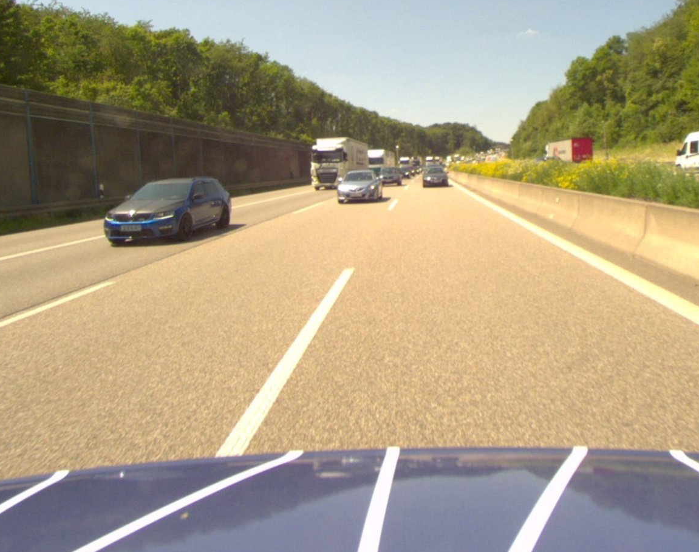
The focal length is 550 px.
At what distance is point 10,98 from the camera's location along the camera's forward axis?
19994 mm

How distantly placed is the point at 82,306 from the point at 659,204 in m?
9.35

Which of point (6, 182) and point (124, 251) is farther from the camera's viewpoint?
point (6, 182)

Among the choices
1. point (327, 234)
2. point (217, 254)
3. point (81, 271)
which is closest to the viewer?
point (81, 271)

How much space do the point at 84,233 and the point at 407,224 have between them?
9.77m

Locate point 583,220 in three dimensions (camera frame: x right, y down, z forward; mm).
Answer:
(4861, -1153, 10989)

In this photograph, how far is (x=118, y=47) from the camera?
2728 inches

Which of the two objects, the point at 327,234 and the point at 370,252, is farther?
the point at 327,234

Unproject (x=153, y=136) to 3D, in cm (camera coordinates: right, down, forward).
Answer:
(-1045, -765, 3003)

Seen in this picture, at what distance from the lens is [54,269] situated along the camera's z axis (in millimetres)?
10994

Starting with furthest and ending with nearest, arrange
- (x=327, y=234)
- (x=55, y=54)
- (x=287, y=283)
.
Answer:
(x=55, y=54) → (x=327, y=234) → (x=287, y=283)

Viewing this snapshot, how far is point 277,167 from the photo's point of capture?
54.1 m

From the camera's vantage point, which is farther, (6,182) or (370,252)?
(6,182)

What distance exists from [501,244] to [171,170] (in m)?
25.4

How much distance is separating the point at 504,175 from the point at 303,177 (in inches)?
1600

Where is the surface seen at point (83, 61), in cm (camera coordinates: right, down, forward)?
(-3330, -2735, 6900)

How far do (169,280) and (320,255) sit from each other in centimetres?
279

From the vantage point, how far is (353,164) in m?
45.1

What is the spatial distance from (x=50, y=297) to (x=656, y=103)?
81.7m

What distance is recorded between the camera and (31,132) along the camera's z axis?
69.2 feet

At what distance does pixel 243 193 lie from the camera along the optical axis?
39.0 m

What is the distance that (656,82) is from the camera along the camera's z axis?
70.8 metres

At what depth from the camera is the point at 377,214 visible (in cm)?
1875
